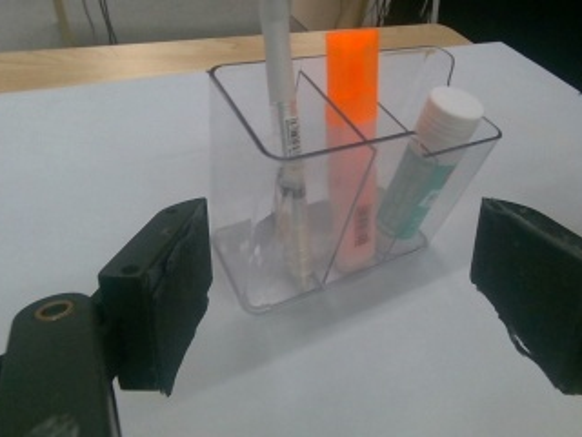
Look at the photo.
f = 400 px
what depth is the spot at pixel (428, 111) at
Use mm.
I'd estimate 175mm.
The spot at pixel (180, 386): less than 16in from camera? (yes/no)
yes
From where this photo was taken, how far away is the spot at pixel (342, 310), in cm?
Depth: 20.9cm.
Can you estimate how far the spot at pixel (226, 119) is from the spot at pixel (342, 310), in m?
It comes to 0.117m.
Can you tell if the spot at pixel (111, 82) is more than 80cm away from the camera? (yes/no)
no
